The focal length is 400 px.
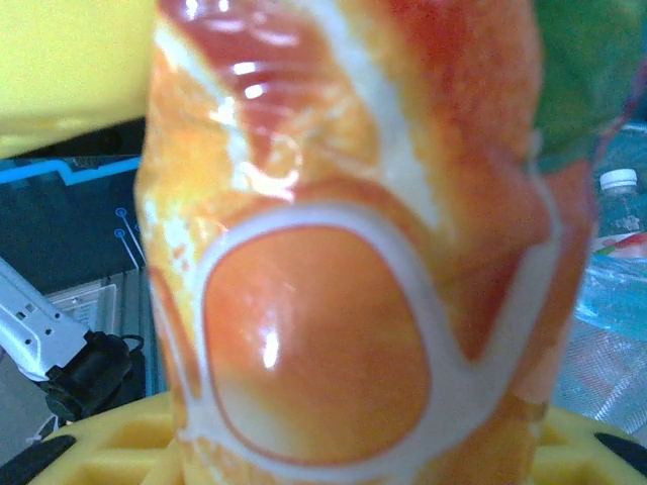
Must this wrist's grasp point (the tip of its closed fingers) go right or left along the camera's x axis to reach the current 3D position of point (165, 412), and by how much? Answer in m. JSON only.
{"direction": "left", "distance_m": 0.029}

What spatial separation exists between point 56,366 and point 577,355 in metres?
0.500

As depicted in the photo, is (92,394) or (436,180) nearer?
(436,180)

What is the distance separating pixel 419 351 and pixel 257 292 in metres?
0.023

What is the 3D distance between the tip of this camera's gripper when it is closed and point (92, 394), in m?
0.436

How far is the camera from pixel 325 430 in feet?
0.174

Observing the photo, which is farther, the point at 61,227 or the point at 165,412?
the point at 61,227

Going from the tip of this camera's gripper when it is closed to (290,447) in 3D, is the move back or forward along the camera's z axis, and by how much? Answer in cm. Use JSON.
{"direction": "back", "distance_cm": 4.0}

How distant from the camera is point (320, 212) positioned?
51 mm

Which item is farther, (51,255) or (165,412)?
(51,255)

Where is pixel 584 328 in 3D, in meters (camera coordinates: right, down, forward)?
(0.207, 0.066, 0.313)

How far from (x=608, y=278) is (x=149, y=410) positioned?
0.295 metres

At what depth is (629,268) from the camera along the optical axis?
0.260 m

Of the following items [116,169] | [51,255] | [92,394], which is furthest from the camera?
[51,255]

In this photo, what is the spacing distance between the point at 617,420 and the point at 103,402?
0.534m

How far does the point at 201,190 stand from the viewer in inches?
2.11

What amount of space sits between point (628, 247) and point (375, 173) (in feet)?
1.302

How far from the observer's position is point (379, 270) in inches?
2.03

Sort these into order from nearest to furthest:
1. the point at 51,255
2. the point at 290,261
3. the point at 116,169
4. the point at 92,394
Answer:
1. the point at 290,261
2. the point at 92,394
3. the point at 116,169
4. the point at 51,255

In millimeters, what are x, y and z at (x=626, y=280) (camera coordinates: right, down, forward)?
(200, 22, 259)

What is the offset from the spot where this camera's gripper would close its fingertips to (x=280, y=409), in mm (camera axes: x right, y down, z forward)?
(-7, -13, -40)

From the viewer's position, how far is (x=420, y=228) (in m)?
0.052

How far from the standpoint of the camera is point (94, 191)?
65.2cm

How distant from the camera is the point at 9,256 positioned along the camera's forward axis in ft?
2.194

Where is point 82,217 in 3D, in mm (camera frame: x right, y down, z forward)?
(-415, -49, 672)

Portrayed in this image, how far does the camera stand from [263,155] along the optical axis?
52 mm

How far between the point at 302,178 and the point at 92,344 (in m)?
0.478
